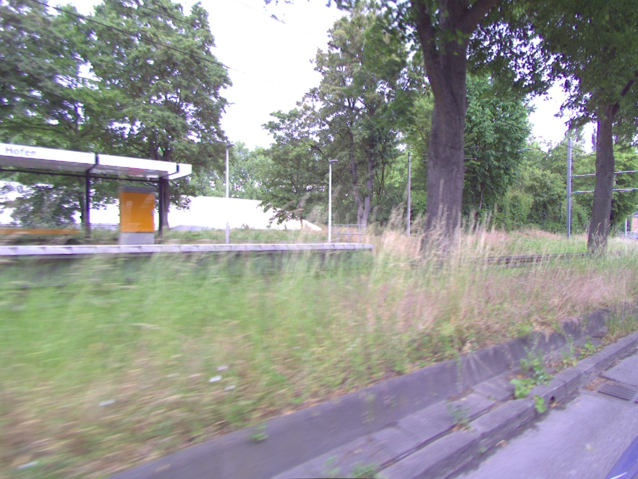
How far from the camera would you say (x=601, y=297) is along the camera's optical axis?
608 centimetres

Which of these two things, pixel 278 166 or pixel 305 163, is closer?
pixel 278 166

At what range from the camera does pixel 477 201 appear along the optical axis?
30655mm

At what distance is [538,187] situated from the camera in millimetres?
40446

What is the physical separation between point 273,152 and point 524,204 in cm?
2623

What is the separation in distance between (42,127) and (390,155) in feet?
57.4

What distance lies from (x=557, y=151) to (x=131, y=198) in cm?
5226

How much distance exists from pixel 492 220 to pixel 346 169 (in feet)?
50.5

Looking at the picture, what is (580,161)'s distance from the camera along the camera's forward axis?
159ft

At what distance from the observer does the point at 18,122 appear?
16.7m

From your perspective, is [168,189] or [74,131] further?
[168,189]

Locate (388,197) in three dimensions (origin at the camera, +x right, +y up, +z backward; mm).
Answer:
(4631, 2655, -25909)

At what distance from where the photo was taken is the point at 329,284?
4535mm

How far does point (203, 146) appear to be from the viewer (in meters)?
24.5

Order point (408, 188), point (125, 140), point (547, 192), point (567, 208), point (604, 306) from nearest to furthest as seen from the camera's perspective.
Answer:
1. point (408, 188)
2. point (604, 306)
3. point (125, 140)
4. point (547, 192)
5. point (567, 208)

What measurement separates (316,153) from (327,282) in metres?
19.8

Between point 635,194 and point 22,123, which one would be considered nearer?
point 22,123

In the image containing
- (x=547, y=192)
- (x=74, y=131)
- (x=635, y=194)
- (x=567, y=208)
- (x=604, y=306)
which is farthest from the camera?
(x=635, y=194)

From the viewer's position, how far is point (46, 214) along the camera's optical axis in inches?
648

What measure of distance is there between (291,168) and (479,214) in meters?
15.6

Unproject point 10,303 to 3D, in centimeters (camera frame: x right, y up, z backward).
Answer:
(-233, -47, -311)

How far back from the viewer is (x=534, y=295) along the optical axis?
5.21 m

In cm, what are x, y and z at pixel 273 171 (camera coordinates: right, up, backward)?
(-258, 377, -2278)
